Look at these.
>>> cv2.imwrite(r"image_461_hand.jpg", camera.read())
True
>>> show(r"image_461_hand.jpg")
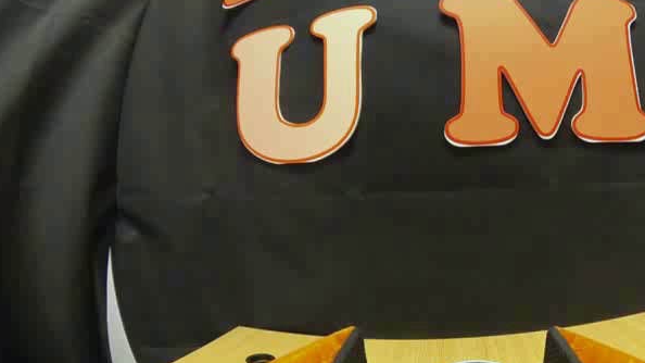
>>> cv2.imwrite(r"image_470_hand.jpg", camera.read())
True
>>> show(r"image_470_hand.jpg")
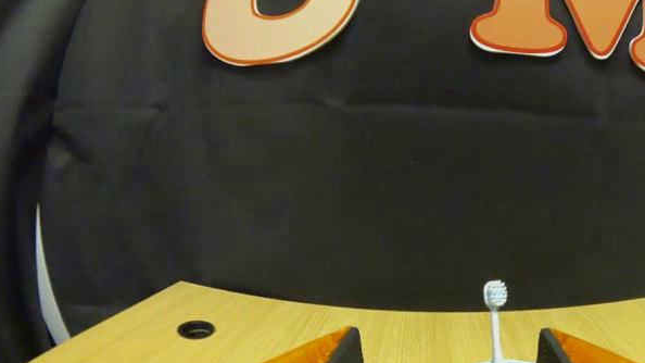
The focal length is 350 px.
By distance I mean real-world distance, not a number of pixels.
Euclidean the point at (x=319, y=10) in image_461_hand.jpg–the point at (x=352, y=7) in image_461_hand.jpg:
6.1 centimeters.
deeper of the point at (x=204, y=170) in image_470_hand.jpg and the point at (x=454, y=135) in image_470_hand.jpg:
The point at (x=204, y=170) in image_470_hand.jpg.
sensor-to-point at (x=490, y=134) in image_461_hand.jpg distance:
45.7 centimeters.
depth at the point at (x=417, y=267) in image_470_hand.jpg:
46.1 centimeters.
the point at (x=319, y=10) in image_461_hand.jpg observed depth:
56.5 centimeters.
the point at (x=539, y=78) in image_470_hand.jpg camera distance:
36.0 centimeters.
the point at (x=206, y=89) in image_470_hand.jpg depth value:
52.1 centimeters.
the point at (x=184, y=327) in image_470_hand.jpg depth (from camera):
45.3 centimeters.
